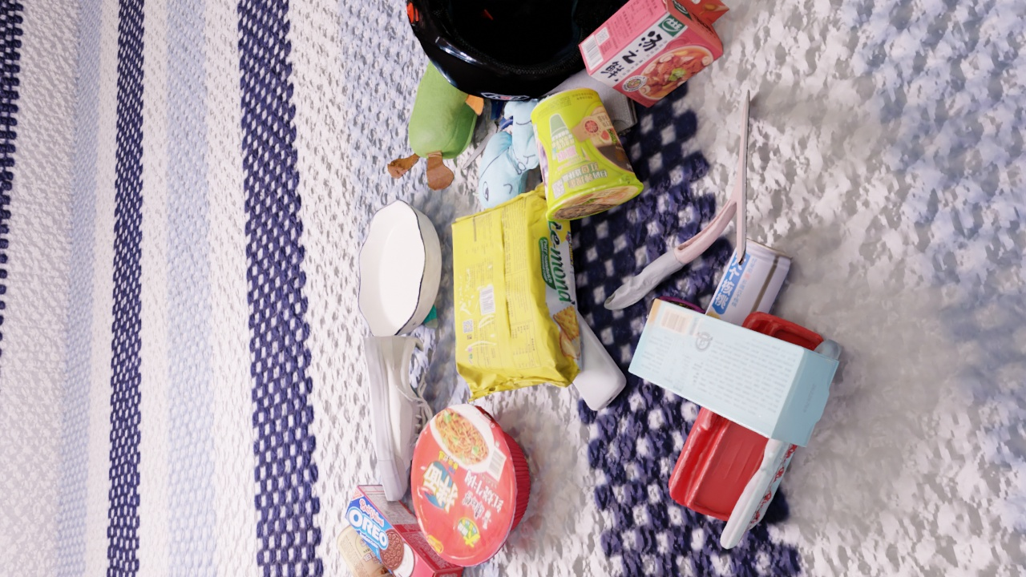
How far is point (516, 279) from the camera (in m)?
0.847
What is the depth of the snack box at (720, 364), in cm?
63.1
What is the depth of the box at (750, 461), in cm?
65.0
